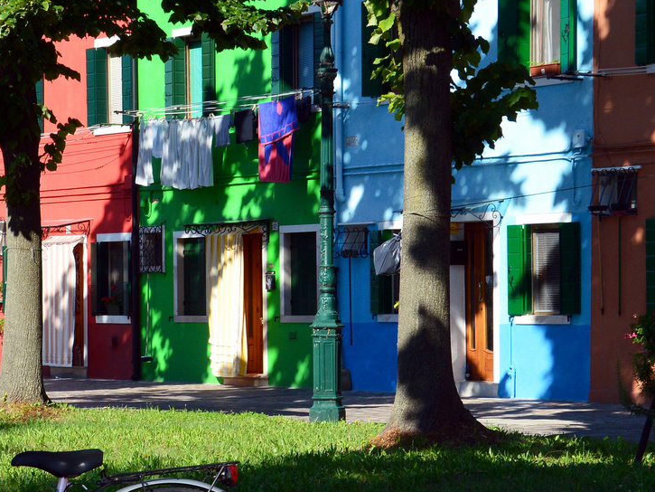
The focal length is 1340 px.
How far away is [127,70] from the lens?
81.9ft

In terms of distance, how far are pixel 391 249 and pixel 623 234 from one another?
3.49m

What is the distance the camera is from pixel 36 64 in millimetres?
13956

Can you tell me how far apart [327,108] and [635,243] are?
4.74 m

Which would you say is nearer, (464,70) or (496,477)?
(496,477)

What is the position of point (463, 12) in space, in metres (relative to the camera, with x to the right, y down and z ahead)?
(1.24, -2.14, 12.62)

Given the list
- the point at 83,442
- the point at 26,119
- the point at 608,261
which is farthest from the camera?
the point at 608,261

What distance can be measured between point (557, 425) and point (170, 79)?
1175 centimetres

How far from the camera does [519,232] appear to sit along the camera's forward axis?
19706 mm

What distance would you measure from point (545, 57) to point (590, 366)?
453 centimetres

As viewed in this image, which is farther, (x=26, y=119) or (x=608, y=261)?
(x=608, y=261)

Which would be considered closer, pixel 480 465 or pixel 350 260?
pixel 480 465

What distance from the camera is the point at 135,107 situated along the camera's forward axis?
82.0 feet

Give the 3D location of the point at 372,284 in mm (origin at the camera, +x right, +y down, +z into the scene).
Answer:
(705, 609, 21359)

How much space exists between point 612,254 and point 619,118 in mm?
1846

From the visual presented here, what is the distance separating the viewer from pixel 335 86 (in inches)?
891

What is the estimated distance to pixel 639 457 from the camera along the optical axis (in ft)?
34.4

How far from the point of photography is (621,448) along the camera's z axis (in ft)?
38.4

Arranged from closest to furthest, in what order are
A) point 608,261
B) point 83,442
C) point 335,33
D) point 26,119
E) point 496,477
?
point 496,477, point 83,442, point 26,119, point 608,261, point 335,33

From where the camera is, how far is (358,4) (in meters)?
22.1

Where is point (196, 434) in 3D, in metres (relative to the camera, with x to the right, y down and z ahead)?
(-1.22, 1.76, 12.43)

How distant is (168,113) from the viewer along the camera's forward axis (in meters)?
24.4

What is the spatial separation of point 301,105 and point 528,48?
3921 mm
